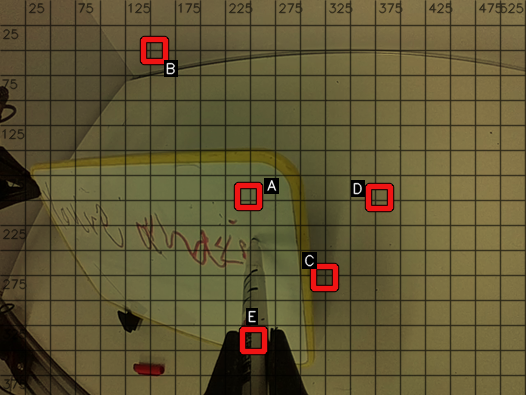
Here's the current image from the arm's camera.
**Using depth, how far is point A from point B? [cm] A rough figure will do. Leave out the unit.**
74

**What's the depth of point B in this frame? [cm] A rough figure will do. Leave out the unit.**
69

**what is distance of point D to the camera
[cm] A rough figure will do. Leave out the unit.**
33

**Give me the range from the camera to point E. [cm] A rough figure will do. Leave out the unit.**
8

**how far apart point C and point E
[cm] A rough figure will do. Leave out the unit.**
23

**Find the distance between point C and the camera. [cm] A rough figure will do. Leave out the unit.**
30

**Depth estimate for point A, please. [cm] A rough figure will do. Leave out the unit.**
15

